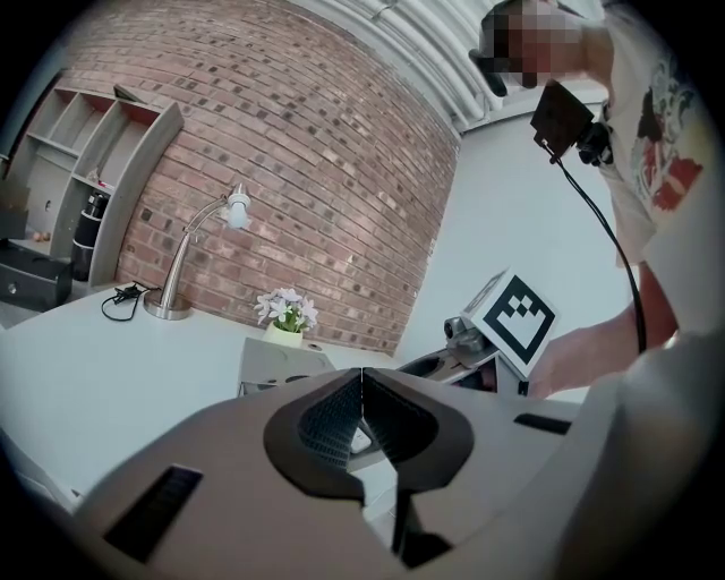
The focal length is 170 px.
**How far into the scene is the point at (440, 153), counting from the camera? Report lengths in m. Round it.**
Roughly 0.99 m.

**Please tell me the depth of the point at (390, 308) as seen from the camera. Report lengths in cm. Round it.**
I'd estimate 94 cm.

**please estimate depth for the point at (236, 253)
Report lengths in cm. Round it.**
The depth is 51 cm.

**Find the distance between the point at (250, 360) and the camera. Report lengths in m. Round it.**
I'd estimate 0.31 m.

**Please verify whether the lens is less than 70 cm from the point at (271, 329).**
yes

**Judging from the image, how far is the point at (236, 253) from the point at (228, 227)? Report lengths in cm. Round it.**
The distance is about 10 cm.

